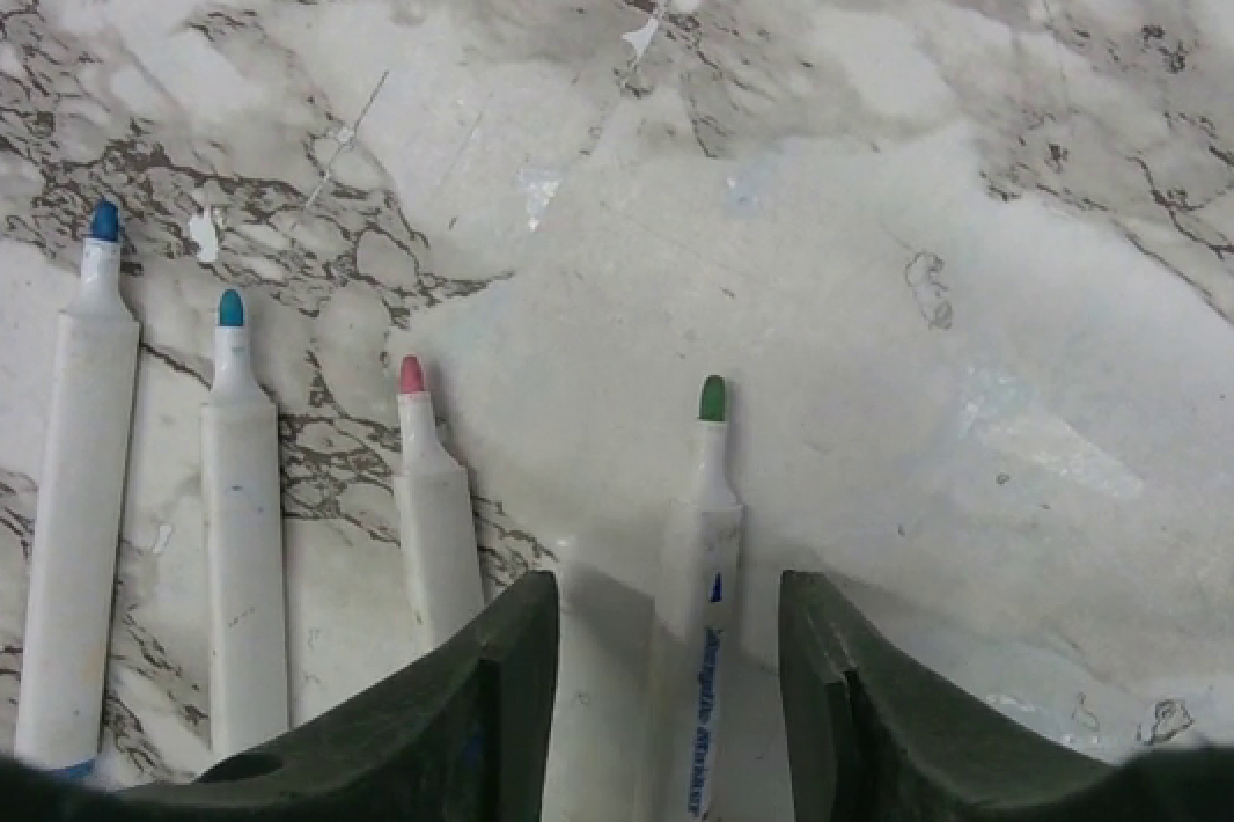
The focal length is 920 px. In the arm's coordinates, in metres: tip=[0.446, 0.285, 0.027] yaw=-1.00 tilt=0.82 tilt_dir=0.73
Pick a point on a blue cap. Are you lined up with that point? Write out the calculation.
Blue cap: at (232, 311)
Where the gripper would land if lowered straight down: (672, 587)
Offset right in the picture ≈ -0.077 m
Offset up in the picture ≈ 0.046 m
Picture right, in the arm's axes = (cos(yaw), sin(yaw)) = (cos(-1.00), sin(-1.00)) = (0.540, -0.841)
Picture up, in the arm's axes = (-sin(yaw), cos(yaw)) = (0.841, 0.540)
Move = offset right × picture right + offset up × picture up = -0.077 × (0.540, -0.841) + 0.046 × (0.841, 0.540) = (-0.003, 0.090) m
Target = tip + move = (0.446, 0.285) + (-0.003, 0.090) = (0.443, 0.375) m
Length of the move = √((-0.003)² + 0.090²) = 0.090 m
Lined up (within 0.02 m)? 0.090 ≥ 0.02, so no
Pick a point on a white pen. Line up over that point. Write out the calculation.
White pen: at (84, 471)
Where the gripper would land if lowered straight down: (672, 587)
Offset right in the picture ≈ -0.110 m
Offset up in the picture ≈ 0.018 m
Picture right, in the arm's axes = (cos(yaw), sin(yaw)) = (cos(-1.00), sin(-1.00)) = (0.540, -0.841)
Picture up, in the arm's axes = (-sin(yaw), cos(yaw)) = (0.841, 0.540)
Move = offset right × picture right + offset up × picture up = -0.110 × (0.540, -0.841) + 0.018 × (0.841, 0.540) = (-0.044, 0.102) m
Target = tip + move = (0.446, 0.285) + (-0.044, 0.102) = (0.402, 0.387) m
Length of the move = √((-0.044)² + 0.102²) = 0.111 m
Already lined up (within 0.02 m)? 0.111 ≥ 0.02, so no
